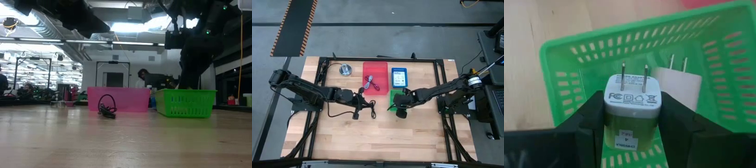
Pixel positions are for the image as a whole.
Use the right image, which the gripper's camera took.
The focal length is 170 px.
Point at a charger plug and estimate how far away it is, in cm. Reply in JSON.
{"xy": [632, 98], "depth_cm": 9.7}
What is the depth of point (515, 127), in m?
0.16
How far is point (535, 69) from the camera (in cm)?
16.5
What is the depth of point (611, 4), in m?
0.17
